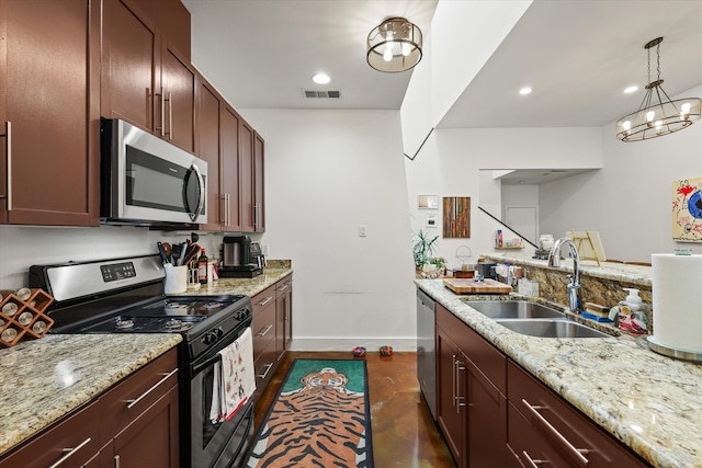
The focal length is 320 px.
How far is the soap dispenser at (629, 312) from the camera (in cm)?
118.8
